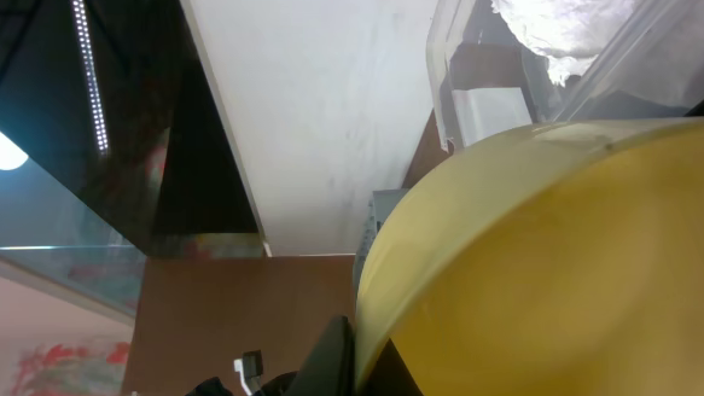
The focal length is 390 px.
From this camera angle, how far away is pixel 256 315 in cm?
128.8

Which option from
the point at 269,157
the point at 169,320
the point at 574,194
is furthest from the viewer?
the point at 169,320

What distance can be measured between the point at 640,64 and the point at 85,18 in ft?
2.110

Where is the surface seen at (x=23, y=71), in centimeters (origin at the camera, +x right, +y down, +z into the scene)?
(-52.6, -20.2, 62.1)

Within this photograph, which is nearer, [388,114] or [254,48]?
[254,48]

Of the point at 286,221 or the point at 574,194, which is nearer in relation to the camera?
the point at 574,194

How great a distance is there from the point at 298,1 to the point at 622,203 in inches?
18.92

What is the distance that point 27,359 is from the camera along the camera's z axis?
162.8 centimetres

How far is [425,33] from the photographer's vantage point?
21.69 inches

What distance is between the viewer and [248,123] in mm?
719

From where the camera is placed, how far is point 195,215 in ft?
3.527

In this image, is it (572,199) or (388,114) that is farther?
(388,114)

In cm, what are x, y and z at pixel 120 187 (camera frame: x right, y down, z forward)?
(-55.9, -2.5, 94.3)

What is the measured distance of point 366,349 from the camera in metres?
0.072

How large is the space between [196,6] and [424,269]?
55.1cm

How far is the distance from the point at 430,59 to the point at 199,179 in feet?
2.297

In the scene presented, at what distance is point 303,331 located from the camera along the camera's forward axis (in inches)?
49.53

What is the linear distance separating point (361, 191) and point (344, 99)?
1.123 feet

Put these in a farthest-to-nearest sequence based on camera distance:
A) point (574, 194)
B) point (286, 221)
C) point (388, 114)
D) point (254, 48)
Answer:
point (286, 221)
point (388, 114)
point (254, 48)
point (574, 194)

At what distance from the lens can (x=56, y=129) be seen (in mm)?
750

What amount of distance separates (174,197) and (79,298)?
2.776 ft

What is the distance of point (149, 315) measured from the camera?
131.7 cm

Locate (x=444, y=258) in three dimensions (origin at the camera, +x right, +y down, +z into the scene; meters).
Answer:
(0.016, 0.011, 0.069)
